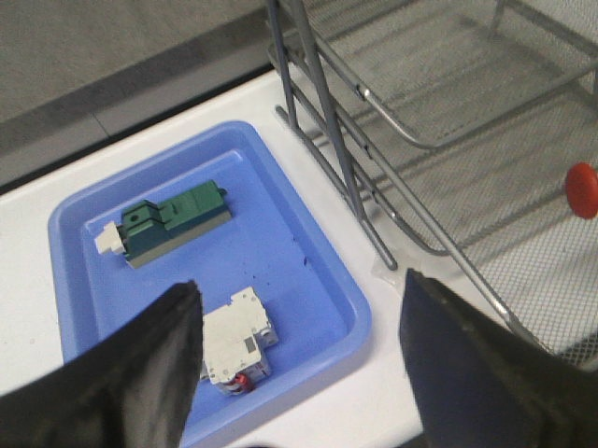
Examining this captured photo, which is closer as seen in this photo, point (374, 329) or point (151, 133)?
point (374, 329)

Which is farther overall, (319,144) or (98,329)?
(319,144)

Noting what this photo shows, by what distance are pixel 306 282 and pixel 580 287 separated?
0.769ft

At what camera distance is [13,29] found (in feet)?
1.731

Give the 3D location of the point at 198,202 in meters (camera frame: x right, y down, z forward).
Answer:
(-0.110, -0.001, 0.500)

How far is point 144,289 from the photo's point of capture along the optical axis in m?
0.481

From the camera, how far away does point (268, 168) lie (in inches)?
20.24

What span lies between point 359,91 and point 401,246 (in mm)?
193

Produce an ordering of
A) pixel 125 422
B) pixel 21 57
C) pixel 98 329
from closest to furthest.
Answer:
pixel 125 422 < pixel 98 329 < pixel 21 57

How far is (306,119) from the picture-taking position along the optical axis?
0.588 m

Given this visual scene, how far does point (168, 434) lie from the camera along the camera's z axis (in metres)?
0.092

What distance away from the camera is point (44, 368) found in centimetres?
45.2

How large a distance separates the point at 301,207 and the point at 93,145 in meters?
0.345

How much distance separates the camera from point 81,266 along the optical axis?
50.7cm

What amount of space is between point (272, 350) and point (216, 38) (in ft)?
1.339

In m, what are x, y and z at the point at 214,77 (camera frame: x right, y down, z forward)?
(-0.120, -0.178, 0.647)

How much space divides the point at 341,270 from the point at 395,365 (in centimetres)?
9.1

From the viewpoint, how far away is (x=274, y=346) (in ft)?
1.351

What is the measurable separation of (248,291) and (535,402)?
14.07 inches

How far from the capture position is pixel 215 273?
0.475m

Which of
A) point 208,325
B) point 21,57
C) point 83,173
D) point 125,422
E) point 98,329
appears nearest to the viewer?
point 125,422

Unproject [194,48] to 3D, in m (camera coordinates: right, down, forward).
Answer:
(-0.137, -0.203, 0.602)

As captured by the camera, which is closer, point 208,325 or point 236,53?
point 208,325
